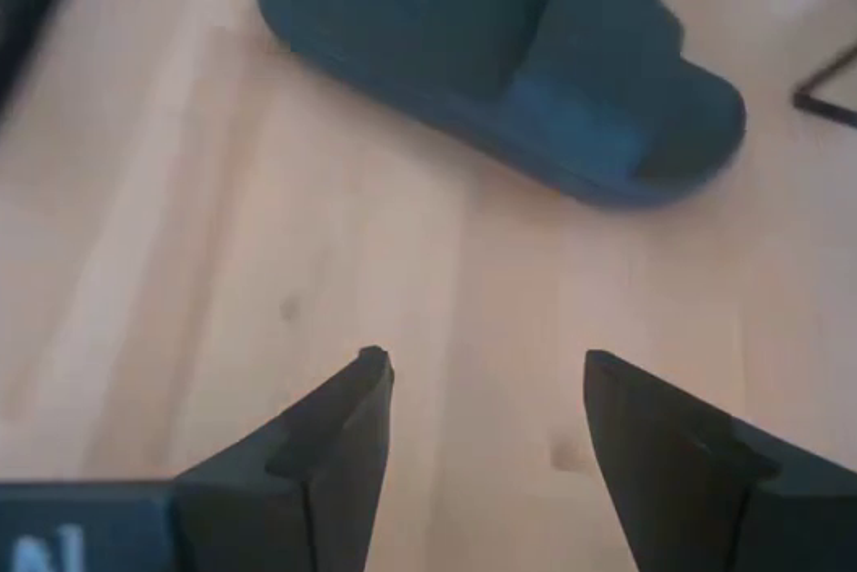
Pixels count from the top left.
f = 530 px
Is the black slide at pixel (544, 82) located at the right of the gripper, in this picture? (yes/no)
yes
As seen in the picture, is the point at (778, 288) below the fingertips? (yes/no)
no
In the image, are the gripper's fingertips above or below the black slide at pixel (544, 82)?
below
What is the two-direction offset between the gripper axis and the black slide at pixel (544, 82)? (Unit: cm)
right 2.7, then up 5.9
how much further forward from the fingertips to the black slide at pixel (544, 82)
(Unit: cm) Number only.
12.1
